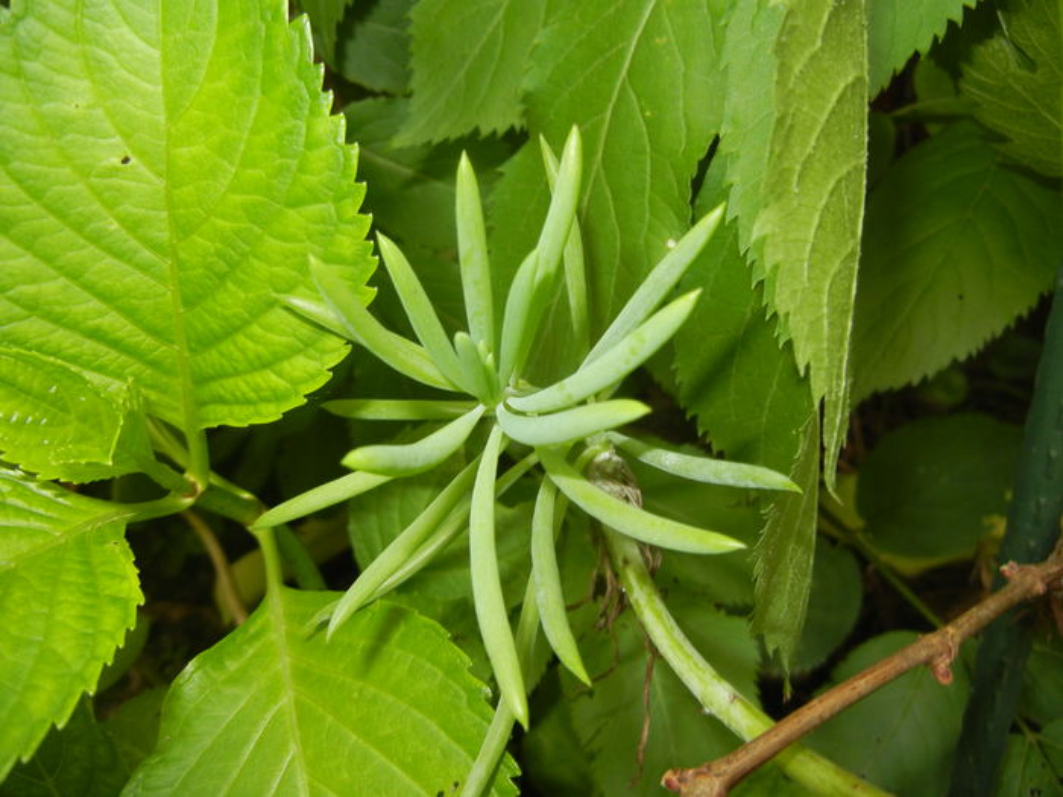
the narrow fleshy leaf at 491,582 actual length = 49 millimetres
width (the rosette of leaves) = 100 millimetres
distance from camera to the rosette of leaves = 244 millimetres
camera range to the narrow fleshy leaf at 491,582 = 241 millimetres
